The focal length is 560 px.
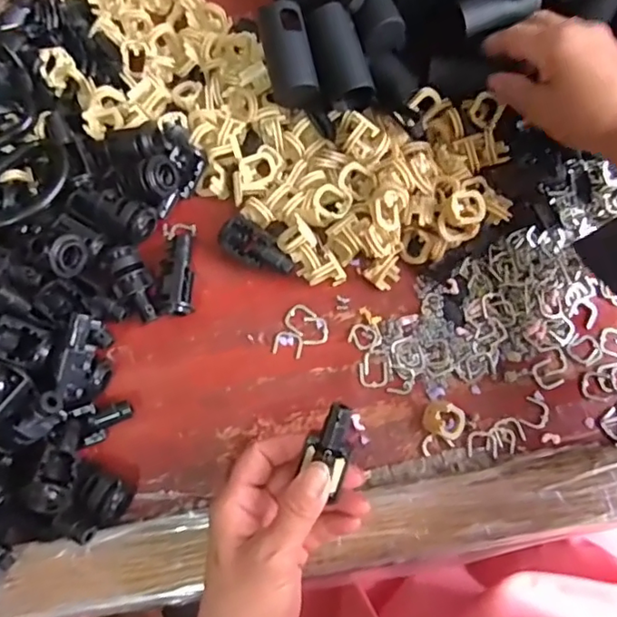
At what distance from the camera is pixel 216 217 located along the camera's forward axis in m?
0.404

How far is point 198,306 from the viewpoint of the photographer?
38.4 centimetres

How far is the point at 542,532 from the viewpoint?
1.139ft

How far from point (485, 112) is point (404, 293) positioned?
0.481 ft

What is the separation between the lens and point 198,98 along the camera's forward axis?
40.2cm

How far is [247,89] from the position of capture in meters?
0.392

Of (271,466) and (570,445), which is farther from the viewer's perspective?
(570,445)

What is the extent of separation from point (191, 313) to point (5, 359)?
0.376ft

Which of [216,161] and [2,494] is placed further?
[216,161]

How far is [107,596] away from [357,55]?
37.1 cm

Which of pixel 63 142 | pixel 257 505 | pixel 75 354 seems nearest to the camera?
pixel 257 505

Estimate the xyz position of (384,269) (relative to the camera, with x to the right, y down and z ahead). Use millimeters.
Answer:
(52, -27, 386)

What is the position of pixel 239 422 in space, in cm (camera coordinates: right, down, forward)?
(-4.6, 7.5, 37.1)

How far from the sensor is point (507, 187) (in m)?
0.391

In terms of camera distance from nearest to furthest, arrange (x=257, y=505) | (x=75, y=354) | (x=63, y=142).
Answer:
1. (x=257, y=505)
2. (x=75, y=354)
3. (x=63, y=142)

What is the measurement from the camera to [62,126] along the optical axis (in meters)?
0.385

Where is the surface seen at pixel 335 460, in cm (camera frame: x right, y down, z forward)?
(1.4, 8.0, 29.4)

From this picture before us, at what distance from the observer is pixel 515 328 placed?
386 mm

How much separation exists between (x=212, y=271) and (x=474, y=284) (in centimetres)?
18.3

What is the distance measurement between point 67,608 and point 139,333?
0.548 ft

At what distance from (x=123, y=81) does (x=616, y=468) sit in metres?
0.421

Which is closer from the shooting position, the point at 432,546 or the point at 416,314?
the point at 432,546

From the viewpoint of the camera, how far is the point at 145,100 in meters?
0.401
